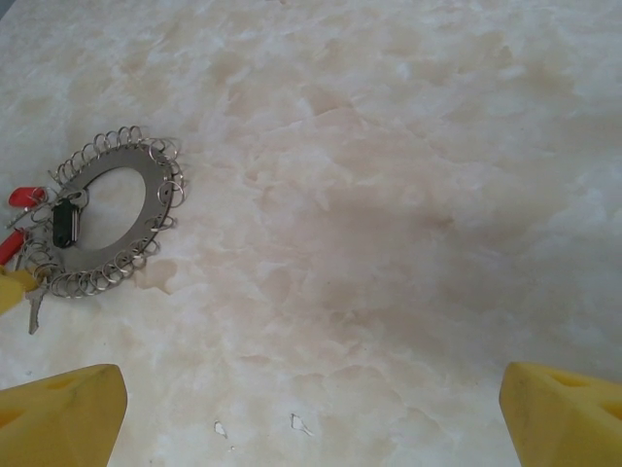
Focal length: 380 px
1. How deep is the red key at [26, 197] relative to the fingertips, in the gripper's pointing direction? Report lengths in centimetres.
Around 29.7 centimeters forward.
2. The red key at [26, 197] sideways from the fingers: how far? Report lengths in centimetres.
My estimate is 28.9 centimeters left.
